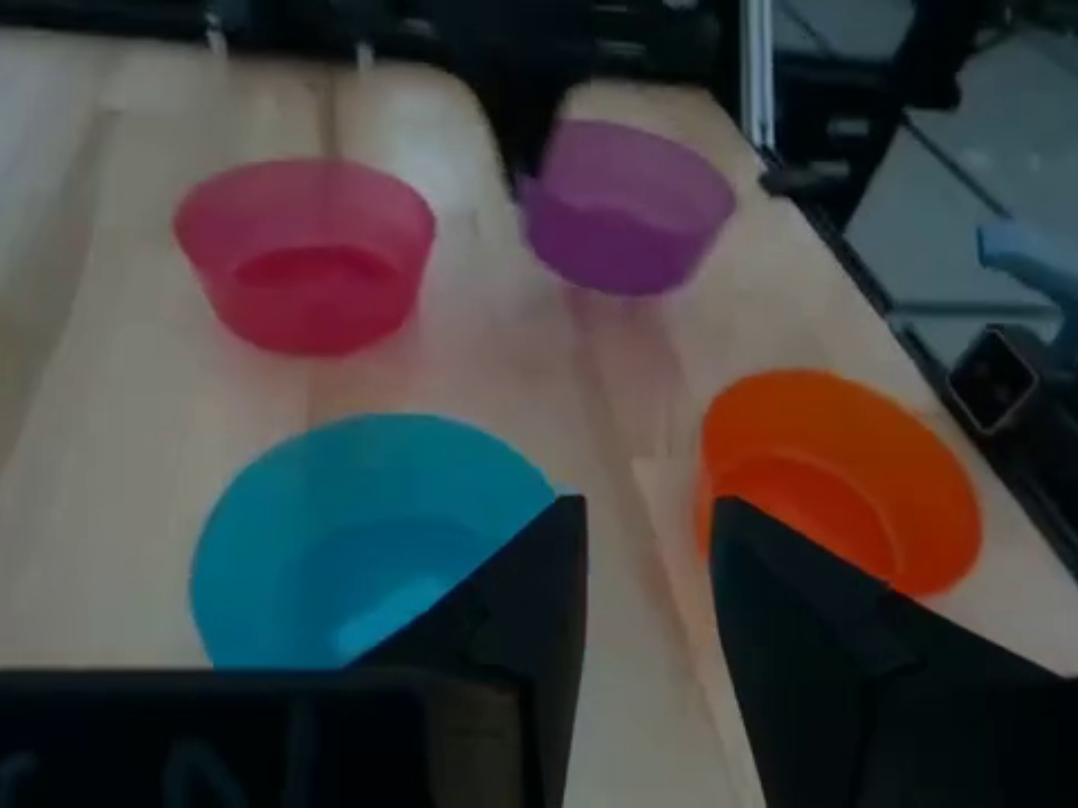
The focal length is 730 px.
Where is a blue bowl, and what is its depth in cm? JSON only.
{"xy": [355, 551], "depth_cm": 27.5}
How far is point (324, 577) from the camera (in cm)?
26.5
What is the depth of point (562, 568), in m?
0.080
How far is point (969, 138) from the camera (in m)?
2.572
